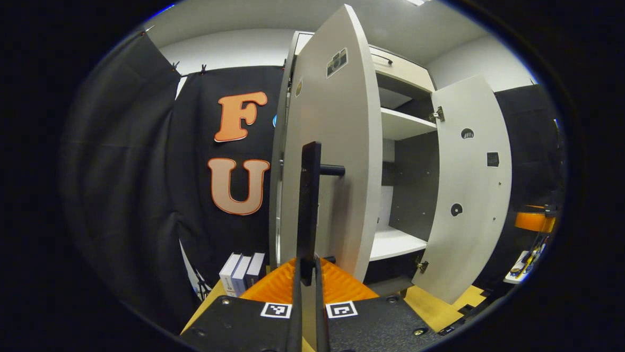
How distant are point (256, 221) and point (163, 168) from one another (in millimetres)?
426

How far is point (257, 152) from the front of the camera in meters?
0.528

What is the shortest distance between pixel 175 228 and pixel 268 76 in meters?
0.751

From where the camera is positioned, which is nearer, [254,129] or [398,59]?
[398,59]

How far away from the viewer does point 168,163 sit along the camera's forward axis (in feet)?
1.511

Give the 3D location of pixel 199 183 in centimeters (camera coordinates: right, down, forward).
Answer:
(-39.5, 3.0, 49.7)

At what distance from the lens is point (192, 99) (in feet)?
1.565

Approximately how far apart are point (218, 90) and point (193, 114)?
0.457 feet

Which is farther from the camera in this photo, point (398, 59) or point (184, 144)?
point (184, 144)

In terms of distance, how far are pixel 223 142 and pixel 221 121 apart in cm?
8.5

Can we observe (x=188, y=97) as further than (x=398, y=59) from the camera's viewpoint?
Yes

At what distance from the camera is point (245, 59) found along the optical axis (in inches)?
20.58

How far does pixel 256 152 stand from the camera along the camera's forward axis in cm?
52.8

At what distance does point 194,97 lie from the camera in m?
0.480

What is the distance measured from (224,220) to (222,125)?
37.4 centimetres

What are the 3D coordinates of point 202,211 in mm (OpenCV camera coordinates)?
(-390, 143, 504)

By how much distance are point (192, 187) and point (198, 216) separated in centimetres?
12.1

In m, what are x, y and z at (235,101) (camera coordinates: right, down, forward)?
(-0.271, -0.300, 0.500)

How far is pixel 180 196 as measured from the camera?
0.480 m

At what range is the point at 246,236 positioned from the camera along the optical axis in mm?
530

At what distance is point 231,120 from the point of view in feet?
1.638
